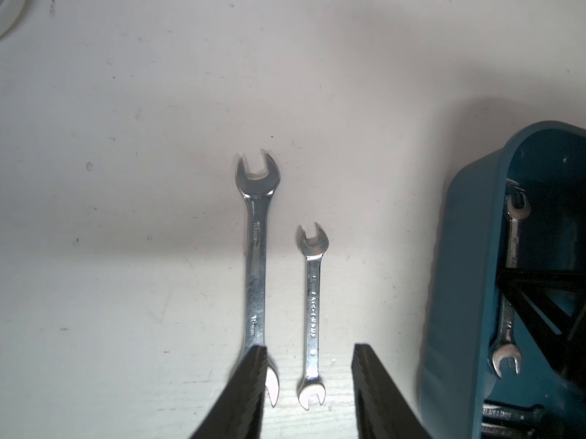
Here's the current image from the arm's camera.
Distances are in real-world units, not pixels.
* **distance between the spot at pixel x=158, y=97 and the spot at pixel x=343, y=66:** 149 millimetres.
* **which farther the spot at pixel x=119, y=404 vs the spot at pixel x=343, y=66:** The spot at pixel x=343, y=66.
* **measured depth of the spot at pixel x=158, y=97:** 189 millimetres.
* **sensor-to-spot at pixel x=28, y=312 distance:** 170 millimetres.
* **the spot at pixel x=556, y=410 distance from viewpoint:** 198 millimetres.
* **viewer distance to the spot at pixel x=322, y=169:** 197 millimetres.
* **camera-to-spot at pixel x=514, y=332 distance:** 198 millimetres.
